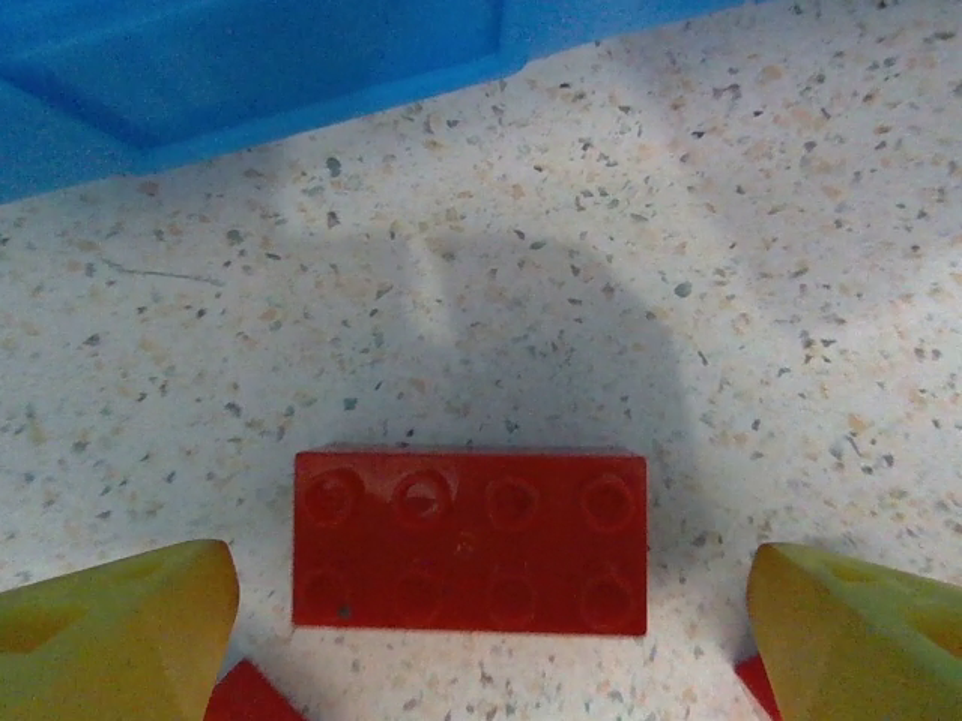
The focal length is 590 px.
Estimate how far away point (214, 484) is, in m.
0.126
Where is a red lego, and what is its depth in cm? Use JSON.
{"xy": [469, 541], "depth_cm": 10.3}
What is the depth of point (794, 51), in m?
0.123
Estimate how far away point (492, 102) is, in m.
0.126
